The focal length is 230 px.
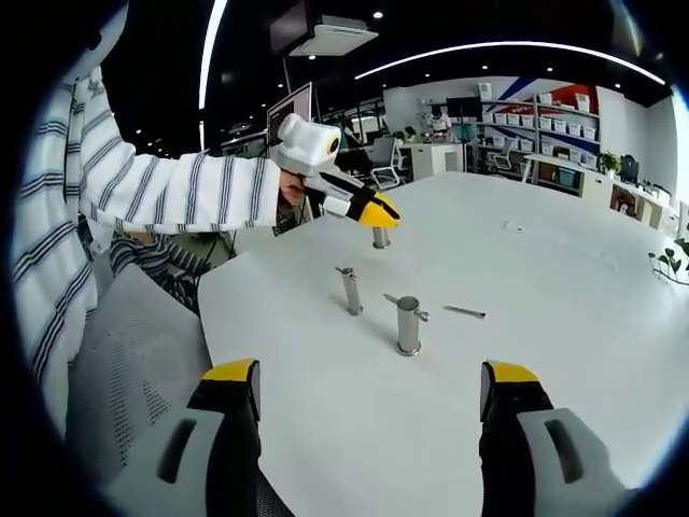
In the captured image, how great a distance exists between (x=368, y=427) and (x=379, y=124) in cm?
641.5

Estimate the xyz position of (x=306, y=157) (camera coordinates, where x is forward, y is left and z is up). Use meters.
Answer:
(0.251, 0.063, 0.129)

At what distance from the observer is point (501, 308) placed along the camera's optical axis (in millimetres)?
243

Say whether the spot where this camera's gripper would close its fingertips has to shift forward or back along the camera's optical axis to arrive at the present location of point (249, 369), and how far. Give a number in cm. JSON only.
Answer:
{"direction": "back", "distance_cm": 3.5}

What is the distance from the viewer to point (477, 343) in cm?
21.1

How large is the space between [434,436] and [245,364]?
0.506 feet

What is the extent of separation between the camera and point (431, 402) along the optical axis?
168 millimetres

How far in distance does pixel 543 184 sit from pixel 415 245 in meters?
4.84

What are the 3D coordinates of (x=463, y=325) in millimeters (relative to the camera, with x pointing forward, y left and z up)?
(236, -120, -71)

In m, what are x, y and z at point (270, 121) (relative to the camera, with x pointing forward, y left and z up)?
(0.757, 0.361, 0.587)

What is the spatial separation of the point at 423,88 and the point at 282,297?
6163 mm

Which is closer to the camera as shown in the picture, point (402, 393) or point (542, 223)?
point (402, 393)

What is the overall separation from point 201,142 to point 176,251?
15.955 feet

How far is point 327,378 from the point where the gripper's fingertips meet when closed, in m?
0.10

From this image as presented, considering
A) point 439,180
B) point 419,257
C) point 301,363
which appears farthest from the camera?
point 439,180

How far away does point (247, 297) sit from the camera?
1.142ft

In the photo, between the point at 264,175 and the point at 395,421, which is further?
the point at 264,175

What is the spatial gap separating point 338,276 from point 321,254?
91 millimetres

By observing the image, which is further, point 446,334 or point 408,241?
point 408,241

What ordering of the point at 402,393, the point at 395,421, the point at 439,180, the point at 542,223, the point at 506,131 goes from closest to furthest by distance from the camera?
the point at 395,421, the point at 402,393, the point at 542,223, the point at 439,180, the point at 506,131

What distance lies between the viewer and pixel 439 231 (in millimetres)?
453

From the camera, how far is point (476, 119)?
3766mm

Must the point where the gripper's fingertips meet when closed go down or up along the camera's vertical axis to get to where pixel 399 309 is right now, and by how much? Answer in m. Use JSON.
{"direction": "up", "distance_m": 0.022}

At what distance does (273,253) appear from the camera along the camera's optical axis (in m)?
0.48

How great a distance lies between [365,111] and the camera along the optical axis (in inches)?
204.01

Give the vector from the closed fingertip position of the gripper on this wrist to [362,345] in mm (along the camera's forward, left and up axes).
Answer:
(114, 0, -27)

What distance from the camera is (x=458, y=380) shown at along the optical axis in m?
0.18
